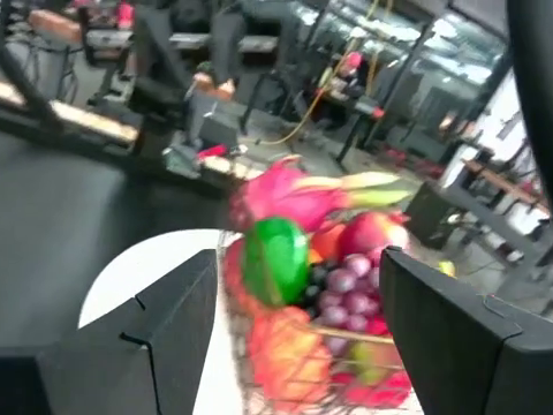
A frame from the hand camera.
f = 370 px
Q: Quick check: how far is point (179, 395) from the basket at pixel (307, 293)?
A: about 0.275 m
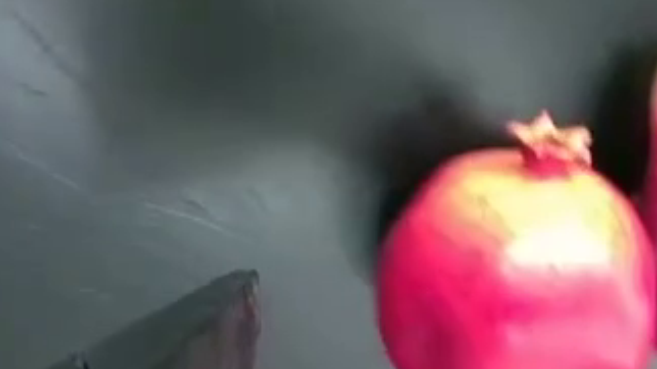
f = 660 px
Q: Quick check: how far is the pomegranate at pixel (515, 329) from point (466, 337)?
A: about 0.013 m
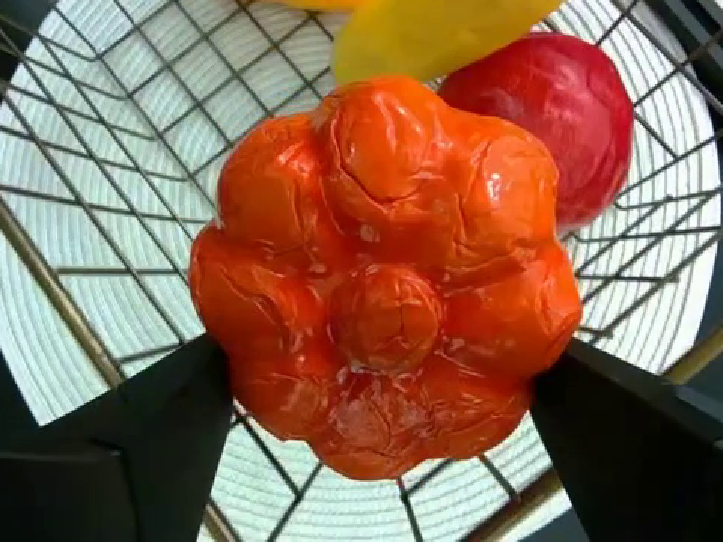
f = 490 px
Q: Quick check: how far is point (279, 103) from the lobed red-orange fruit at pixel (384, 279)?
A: about 0.197 m
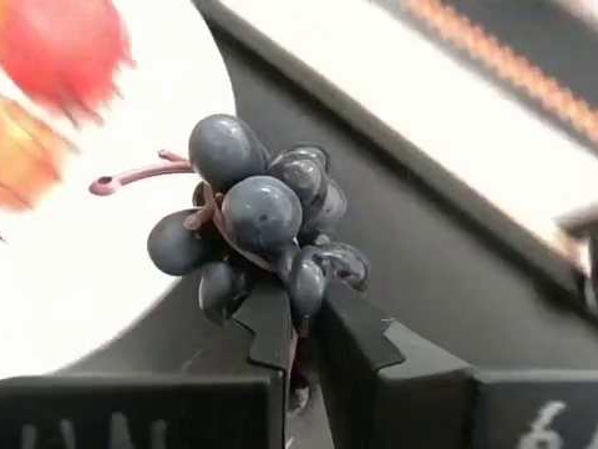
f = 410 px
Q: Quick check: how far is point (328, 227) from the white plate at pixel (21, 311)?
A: about 0.215 m
